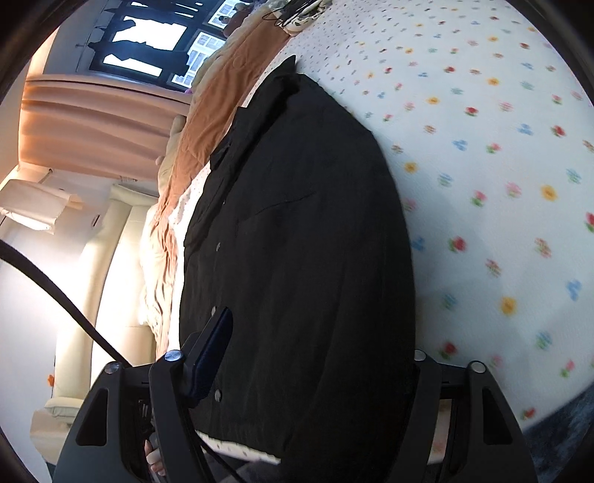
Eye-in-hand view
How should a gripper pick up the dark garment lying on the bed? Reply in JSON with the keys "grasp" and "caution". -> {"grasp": "pinch a fold of the cloth near the collar or shoulder and lift slowly", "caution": "avoid pulling on the buttons or catching the sheet underneath"}
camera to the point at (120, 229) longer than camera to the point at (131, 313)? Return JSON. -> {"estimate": true}
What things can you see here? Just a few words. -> Black shirt, flowered sheet, bed, lamp, curtain, window, gripper jaws
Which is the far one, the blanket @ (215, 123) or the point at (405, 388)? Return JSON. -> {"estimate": "blanket @ (215, 123)"}
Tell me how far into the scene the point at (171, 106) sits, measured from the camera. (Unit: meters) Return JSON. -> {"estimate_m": 1.231}
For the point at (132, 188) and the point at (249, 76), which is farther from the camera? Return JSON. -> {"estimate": "point at (132, 188)"}
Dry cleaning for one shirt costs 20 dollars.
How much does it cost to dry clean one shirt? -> Dry cleaning one shirt costs 20 dollars.
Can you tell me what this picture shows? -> A gripper's camera looks over a black buttoned shirt spread on a bed with a flower-patterned sheet, with a lamp, a curtain and a window in the background.
